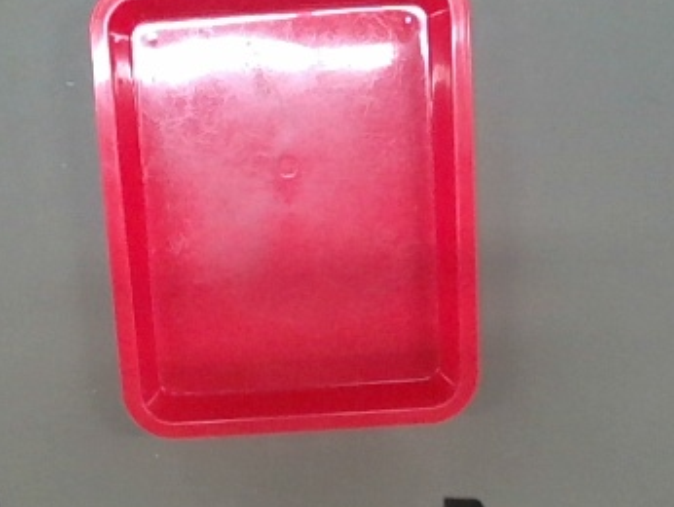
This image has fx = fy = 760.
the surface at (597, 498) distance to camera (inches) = 24
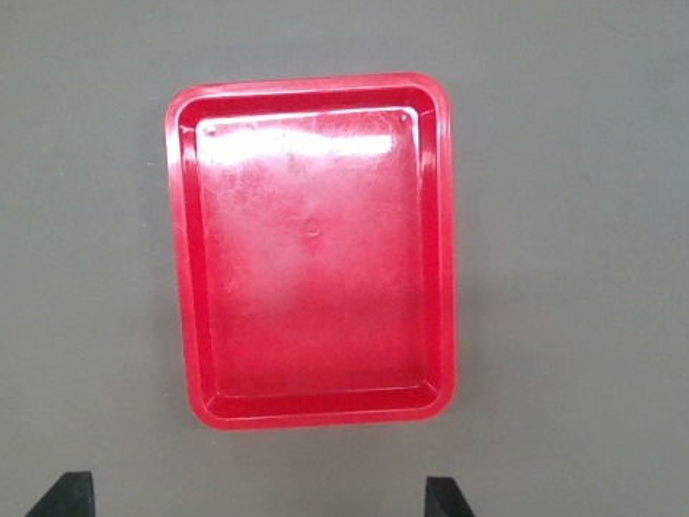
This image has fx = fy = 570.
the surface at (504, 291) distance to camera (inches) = 23
